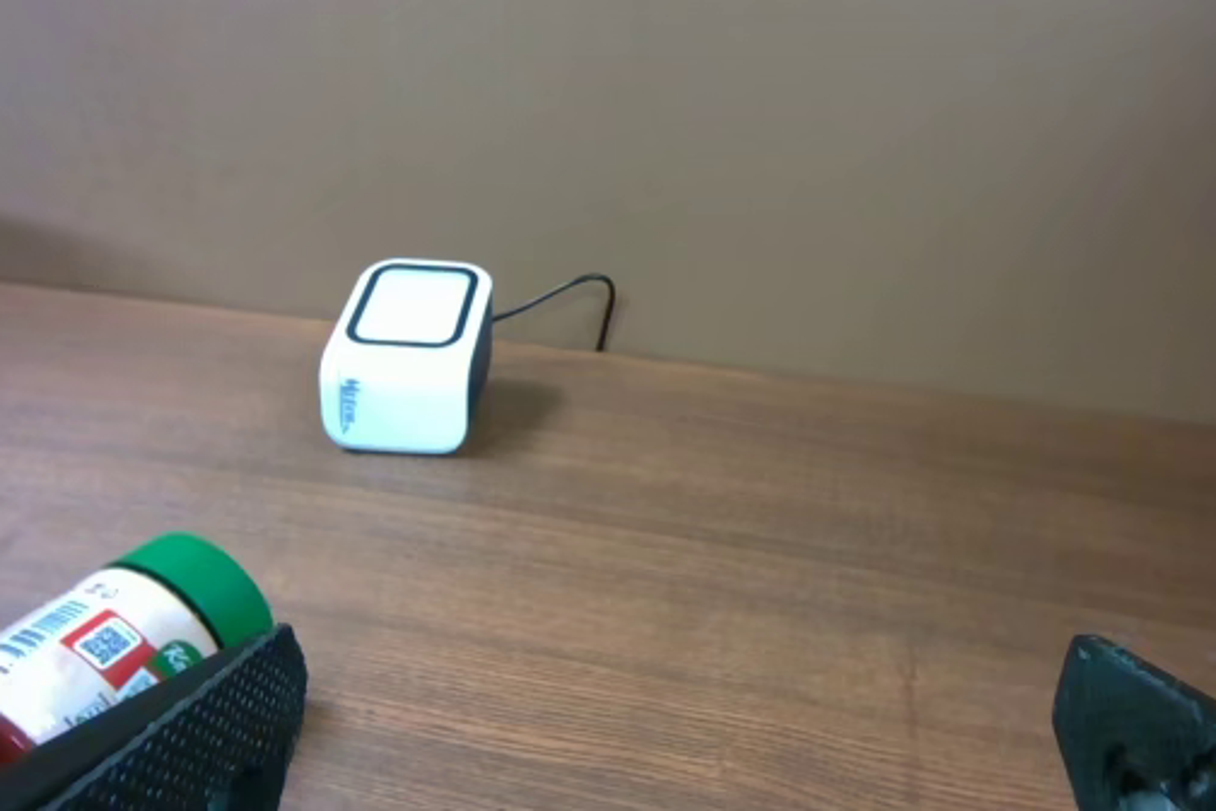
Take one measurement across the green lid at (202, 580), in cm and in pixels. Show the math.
Real size ≈ 2.1 cm
Endpoints: (187, 602), (223, 554)
Size in pixels = √((223 - 187)² + (602 - 554)²) = 60 px
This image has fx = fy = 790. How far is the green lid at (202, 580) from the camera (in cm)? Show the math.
Depth = focal length × real size / size in pixels = 790 × 2.1 / 60 = 27.6 cm
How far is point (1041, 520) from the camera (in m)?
0.472
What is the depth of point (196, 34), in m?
0.578
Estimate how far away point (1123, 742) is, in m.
0.081
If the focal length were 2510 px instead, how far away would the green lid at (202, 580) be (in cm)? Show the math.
Depth = focal length × real size / size in pixels = 2510 × 2.1 / 60 = 87.8 cm
